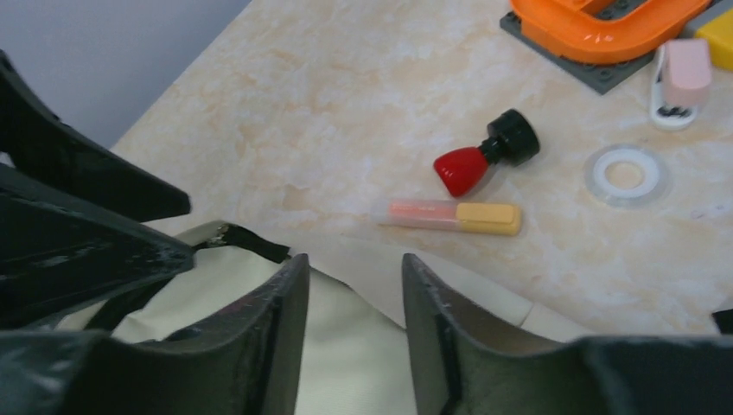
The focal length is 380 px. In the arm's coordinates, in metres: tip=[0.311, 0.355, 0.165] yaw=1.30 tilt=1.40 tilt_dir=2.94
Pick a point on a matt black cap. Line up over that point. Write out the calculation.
Matt black cap: at (513, 138)
Going straight down, the gripper lands at: (428, 335)
Offset right in the image ≈ 0.082 m
Offset up in the image ≈ 0.128 m
Image right, in the arm's axes = (cos(yaw), sin(yaw)) = (cos(1.30), sin(1.30)) = (0.267, 0.964)
Image up, in the arm's axes = (-sin(yaw), cos(yaw)) = (-0.964, 0.267)
Move = offset right · image right + offset up · image up = 0.082 · (0.267, 0.964) + 0.128 · (-0.964, 0.267) = (-0.101, 0.113) m
Goal = tip + move = (0.311, 0.355) + (-0.101, 0.113) = (0.210, 0.468) m
Length of the move = √((-0.101)² + 0.113²) = 0.152 m
Lined up to begin with (within 0.02 m)? 0.152 ≥ 0.02, so no
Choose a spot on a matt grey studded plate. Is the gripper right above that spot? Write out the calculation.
Matt grey studded plate: at (604, 73)
Going straight down, the gripper lands at: (428, 335)
Offset right in the image ≈ 0.164 m
Offset up in the image ≈ 0.190 m
Image right, in the arm's axes = (cos(yaw), sin(yaw)) = (cos(1.30), sin(1.30)) = (0.267, 0.964)
Image up, in the arm's axes = (-sin(yaw), cos(yaw)) = (-0.964, 0.267)
Move = offset right · image right + offset up · image up = 0.164 · (0.267, 0.964) + 0.190 · (-0.964, 0.267) = (-0.139, 0.209) m
Goal = tip + move = (0.311, 0.355) + (-0.139, 0.209) = (0.172, 0.564) m
Length of the move = √((-0.139)² + 0.209²) = 0.251 m
Lined up (within 0.02 m)? 0.251 ≥ 0.02, so no
